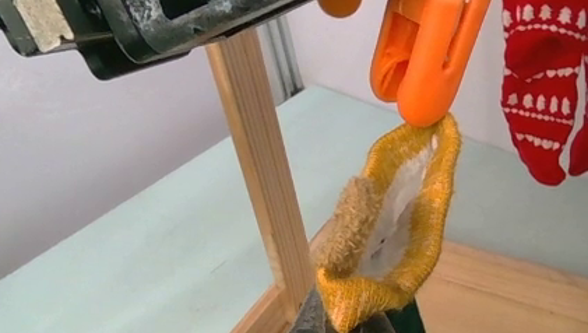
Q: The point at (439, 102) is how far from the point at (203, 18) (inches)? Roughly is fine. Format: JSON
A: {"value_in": 2}
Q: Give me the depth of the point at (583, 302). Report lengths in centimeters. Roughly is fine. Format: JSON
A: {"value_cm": 55}
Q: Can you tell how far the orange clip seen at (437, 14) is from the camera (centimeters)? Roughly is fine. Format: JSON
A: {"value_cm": 12}
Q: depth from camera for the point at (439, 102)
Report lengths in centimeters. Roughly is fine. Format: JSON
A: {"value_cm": 13}
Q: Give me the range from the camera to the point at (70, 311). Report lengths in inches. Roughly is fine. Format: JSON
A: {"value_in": 30}
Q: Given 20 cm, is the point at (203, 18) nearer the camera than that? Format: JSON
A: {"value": true}
